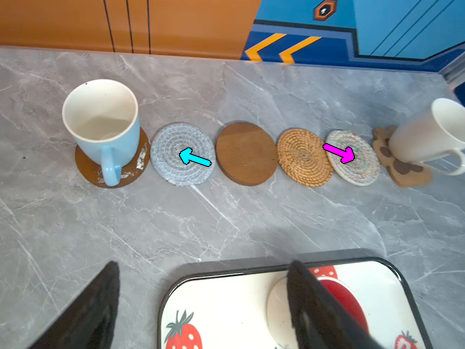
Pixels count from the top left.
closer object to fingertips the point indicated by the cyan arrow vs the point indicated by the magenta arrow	The point indicated by the cyan arrow
